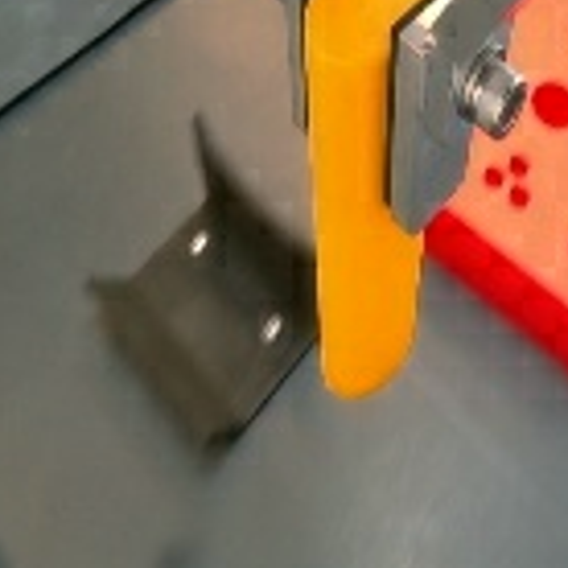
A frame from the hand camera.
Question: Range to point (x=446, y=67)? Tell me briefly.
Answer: It's roughly 4.2 in from the lens.

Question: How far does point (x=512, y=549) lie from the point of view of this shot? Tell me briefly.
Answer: It's roughly 15.0 in from the lens.

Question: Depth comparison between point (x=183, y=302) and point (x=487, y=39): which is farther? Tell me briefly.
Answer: Point (x=183, y=302), it's more distant.

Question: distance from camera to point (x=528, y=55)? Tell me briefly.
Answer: Point (x=528, y=55) sits about 18.7 in away.

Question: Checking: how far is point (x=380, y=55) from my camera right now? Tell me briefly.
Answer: It's 4.6 in away.

